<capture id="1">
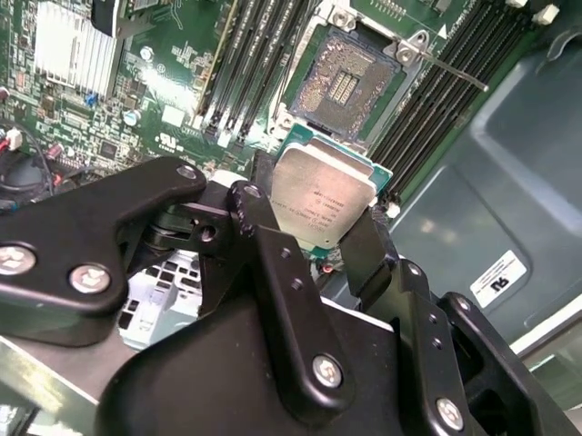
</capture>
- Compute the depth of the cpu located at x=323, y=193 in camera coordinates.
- Looks like 146mm.
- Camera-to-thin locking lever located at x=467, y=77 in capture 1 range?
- 231mm from the camera.
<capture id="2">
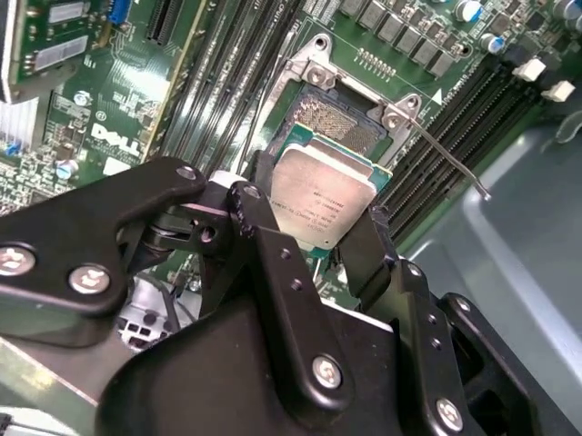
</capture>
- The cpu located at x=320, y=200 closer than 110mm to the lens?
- No.
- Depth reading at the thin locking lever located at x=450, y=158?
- It's 199mm away.
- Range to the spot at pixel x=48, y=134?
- It's about 196mm away.
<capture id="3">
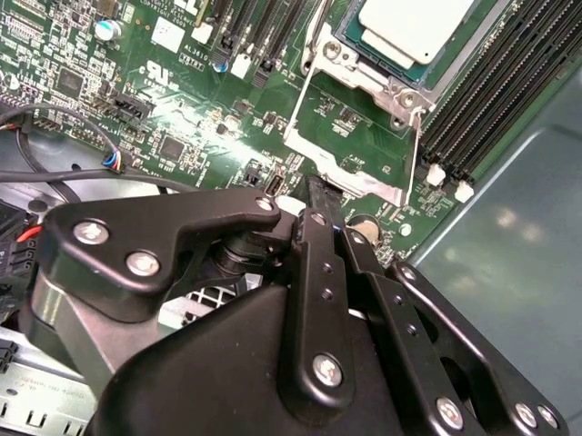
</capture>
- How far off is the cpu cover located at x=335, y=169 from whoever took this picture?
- It's about 207mm away.
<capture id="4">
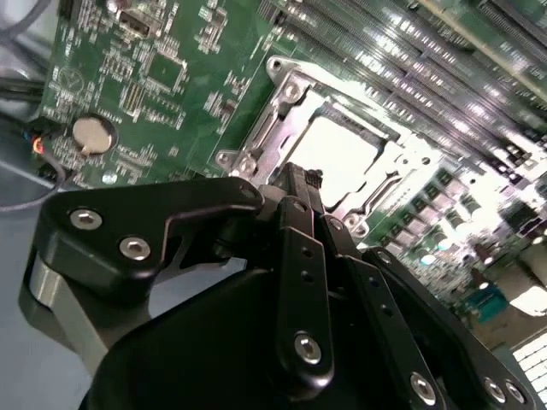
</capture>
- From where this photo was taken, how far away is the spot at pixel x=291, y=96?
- 161mm.
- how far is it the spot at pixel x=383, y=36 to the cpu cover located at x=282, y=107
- About 54mm apart.
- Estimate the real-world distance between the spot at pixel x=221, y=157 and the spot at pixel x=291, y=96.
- About 52mm, straight-line.
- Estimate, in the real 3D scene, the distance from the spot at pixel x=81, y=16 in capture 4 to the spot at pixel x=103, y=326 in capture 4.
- Close to 149mm.
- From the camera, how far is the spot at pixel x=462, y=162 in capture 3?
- It's roughly 204mm from the lens.
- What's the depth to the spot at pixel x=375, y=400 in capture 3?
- Maybe 71mm.
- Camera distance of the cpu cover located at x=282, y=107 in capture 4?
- The cpu cover located at x=282, y=107 in capture 4 sits about 165mm away.
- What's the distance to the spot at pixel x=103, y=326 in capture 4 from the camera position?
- 65mm or so.
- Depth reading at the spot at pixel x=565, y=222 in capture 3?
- It's 156mm away.
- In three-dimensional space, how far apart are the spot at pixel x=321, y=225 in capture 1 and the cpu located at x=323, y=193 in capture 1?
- Straight line: 17mm.
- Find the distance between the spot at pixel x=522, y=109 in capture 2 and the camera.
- I'd say 184mm.
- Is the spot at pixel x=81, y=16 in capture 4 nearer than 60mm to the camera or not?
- No.
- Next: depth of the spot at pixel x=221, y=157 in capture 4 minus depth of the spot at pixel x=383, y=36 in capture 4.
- 38mm more distance.
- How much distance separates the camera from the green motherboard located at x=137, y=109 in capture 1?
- 245mm, roughly.
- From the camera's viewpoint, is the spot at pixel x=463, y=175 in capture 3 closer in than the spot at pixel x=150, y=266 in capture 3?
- No.
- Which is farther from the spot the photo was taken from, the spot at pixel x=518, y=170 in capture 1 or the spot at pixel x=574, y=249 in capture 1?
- Looks like the spot at pixel x=518, y=170 in capture 1.
